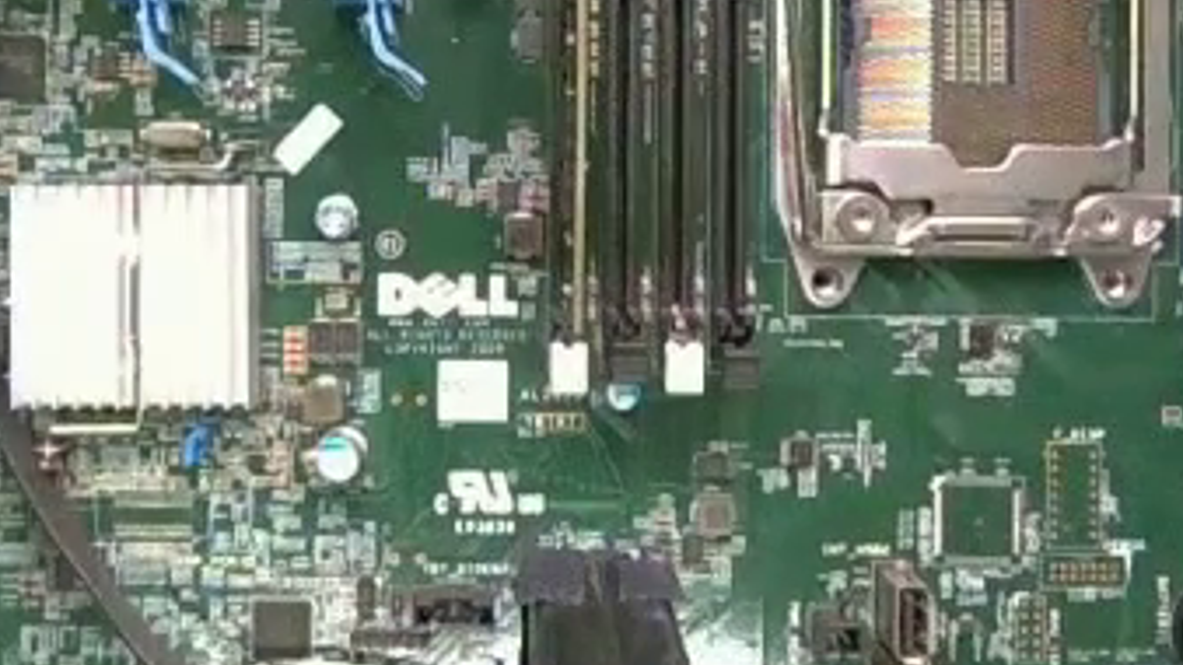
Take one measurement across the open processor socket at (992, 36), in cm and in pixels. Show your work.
Actual size ≈ 7.5 cm
Edge pixels: (782, 36), (1167, 36)
Apparent size = 1167 - 782 = 385 px
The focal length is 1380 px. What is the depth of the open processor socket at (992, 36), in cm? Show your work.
Depth = focal length × actual size / apparent size = 1380 × 7.5 / 385 = 26.9 cm
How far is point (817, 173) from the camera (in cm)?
26.1
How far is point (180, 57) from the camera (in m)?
0.262
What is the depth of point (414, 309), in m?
0.262
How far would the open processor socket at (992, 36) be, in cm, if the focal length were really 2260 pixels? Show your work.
Depth = focal length × actual size / apparent size = 2260 × 7.5 / 385 = 44.0 cm
